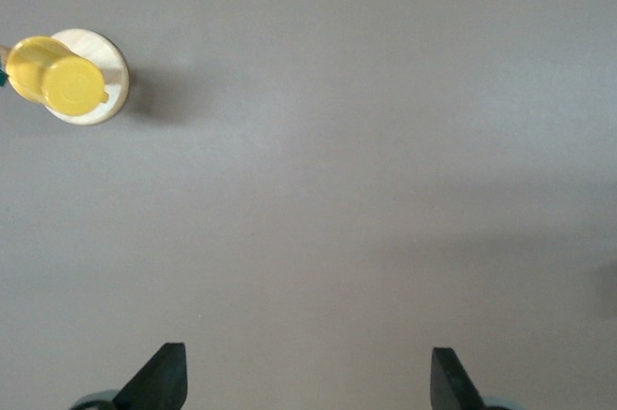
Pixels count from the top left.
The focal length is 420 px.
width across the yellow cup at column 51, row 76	67mm
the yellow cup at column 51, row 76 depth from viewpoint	435mm
